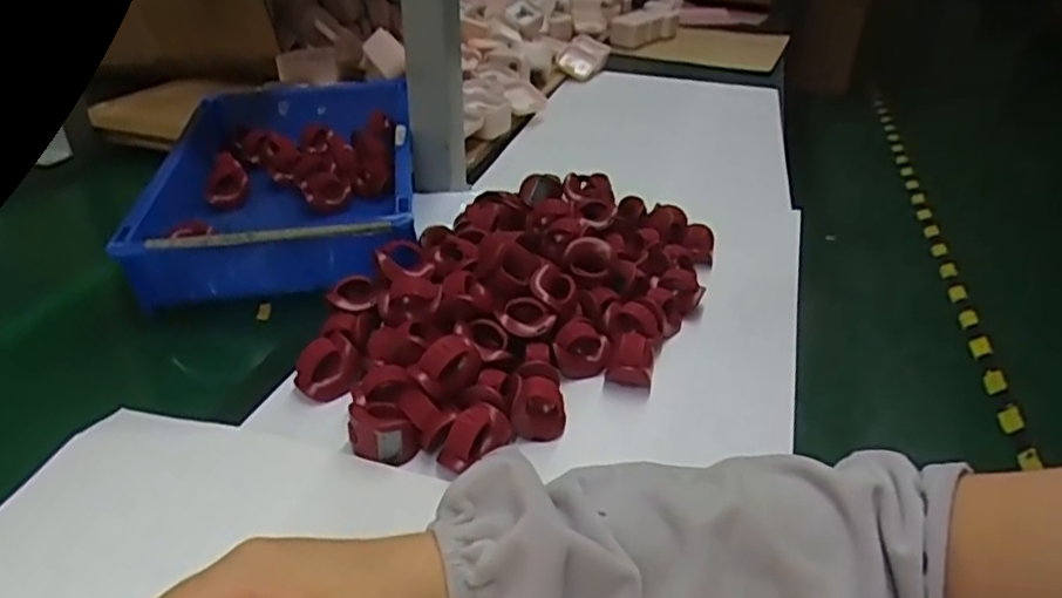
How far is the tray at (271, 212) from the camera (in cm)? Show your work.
Opposite edges: (106, 245), (413, 210)
True size ≈ 28.1 cm
Apparent size = sqrt((413 - 106)^2 + (245 - 210)^2) = 309 px
Focal length ≈ 720 px
Distance = focal length * true size / apparent size = 720 * 28.1 / 309 = 65.5 cm
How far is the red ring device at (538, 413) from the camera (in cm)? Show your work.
Opposite edges: (538, 376), (538, 441)
True size ≈ 3.8 cm
Apparent size = 441 - 376 = 65 px
Distance = focal length * true size / apparent size = 720 * 3.8 / 65 = 42.1 cm
